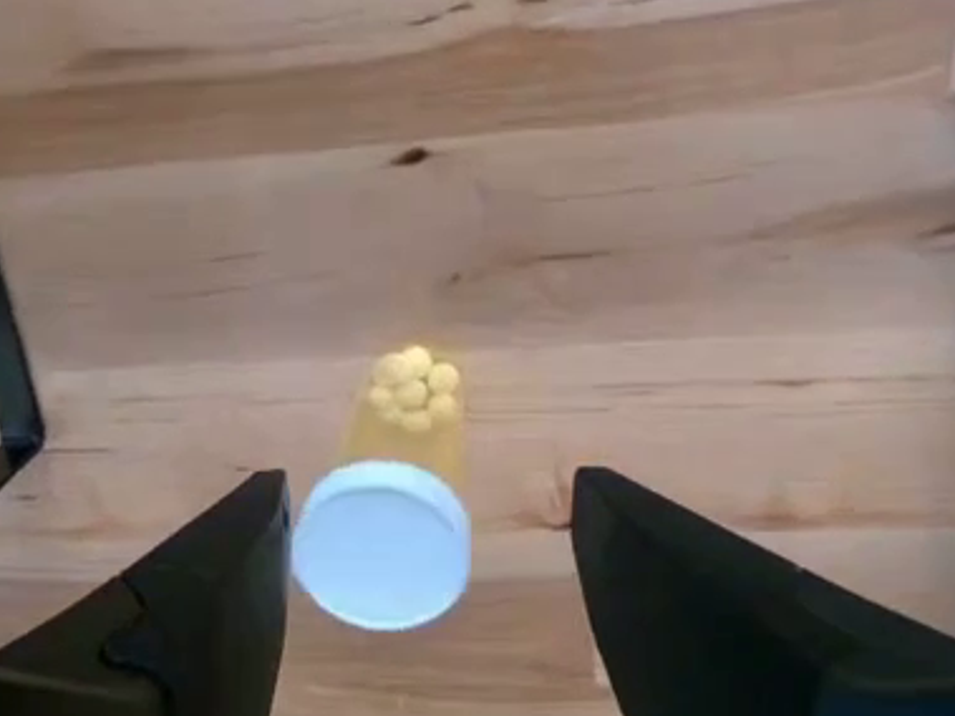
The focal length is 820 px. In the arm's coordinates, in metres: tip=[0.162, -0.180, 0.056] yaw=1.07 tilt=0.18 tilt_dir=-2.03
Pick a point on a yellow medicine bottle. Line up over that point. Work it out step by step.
Yellow medicine bottle: at (381, 525)
Spot straight below the gripper: (478, 329)
Gap right in the image ≈ -0.009 m
Gap up in the image ≈ -0.008 m
Image right, in the arm's axes = (cos(yaw), sin(yaw)) = (cos(1.07), sin(1.07)) = (0.480, 0.877)
Image up, in the arm's axes = (-sin(yaw), cos(yaw)) = (-0.877, 0.480)
Move = gap right × image right + gap up × image up = -0.009 × (0.480, 0.877) + (-0.008) × (-0.877, 0.480) = (0.003, -0.012) m
Target = tip + move = (0.162, -0.180) + (0.003, -0.012) = (0.165, -0.192) m
Length of the move = √(0.003² + (-0.012)²) = 0.012 m
Lined up to begin with (within 0.02 m)? 0.012 < 0.02, so yes
